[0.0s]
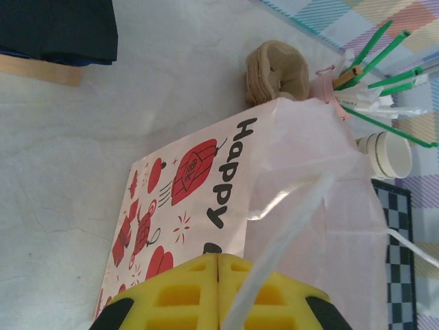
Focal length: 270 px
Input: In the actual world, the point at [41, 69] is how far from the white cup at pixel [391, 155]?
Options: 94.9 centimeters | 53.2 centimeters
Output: 53.2 centimeters
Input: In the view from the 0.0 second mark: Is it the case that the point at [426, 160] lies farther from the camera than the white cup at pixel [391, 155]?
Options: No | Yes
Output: Yes
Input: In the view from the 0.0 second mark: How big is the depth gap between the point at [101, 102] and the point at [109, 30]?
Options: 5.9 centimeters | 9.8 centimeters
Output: 5.9 centimeters
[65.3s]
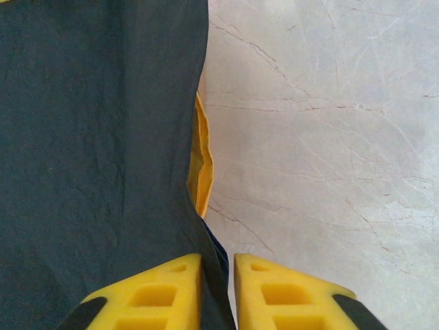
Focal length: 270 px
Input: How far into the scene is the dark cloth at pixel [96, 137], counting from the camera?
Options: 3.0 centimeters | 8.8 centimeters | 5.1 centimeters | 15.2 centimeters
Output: 15.2 centimeters
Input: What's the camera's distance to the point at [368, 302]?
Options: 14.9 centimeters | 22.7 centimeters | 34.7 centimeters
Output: 14.9 centimeters
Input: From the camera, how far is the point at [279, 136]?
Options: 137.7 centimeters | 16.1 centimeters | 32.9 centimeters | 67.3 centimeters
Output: 16.1 centimeters
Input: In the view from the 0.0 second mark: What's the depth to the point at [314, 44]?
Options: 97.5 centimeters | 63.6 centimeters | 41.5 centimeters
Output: 63.6 centimeters
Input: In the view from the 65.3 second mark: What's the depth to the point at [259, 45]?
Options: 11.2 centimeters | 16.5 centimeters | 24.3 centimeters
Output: 16.5 centimeters
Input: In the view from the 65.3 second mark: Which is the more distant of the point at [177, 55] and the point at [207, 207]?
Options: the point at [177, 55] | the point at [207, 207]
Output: the point at [207, 207]
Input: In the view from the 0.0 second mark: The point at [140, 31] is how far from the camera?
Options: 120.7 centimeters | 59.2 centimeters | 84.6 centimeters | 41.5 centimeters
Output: 41.5 centimeters
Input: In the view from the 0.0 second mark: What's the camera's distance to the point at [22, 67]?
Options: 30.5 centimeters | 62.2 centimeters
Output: 30.5 centimeters
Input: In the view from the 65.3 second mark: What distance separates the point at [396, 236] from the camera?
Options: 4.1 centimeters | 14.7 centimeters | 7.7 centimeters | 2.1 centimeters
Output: 14.7 centimeters
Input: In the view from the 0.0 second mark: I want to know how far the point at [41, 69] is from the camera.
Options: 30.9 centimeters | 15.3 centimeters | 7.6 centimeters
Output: 30.9 centimeters
